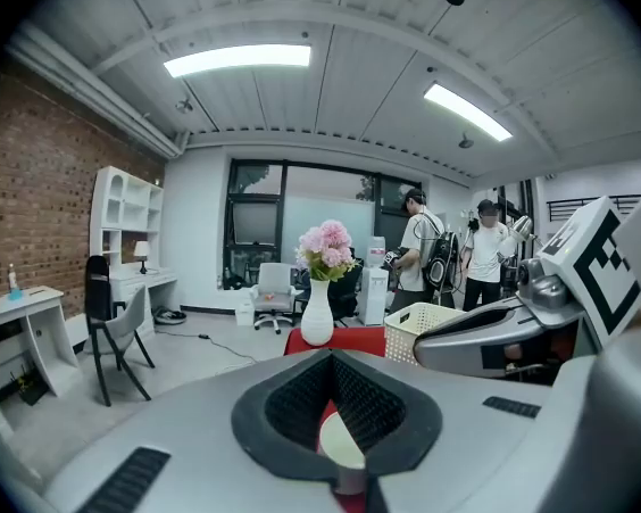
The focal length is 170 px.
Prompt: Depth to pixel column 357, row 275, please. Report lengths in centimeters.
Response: 197.1 centimeters

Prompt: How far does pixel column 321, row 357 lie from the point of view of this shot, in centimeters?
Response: 9.3 centimeters

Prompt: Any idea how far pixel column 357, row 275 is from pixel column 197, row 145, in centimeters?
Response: 314.3 centimeters

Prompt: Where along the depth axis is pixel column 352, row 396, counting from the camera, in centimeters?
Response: 7.2 centimeters

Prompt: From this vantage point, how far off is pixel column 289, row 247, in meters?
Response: 2.834 meters

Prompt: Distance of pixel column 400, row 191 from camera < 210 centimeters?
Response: No

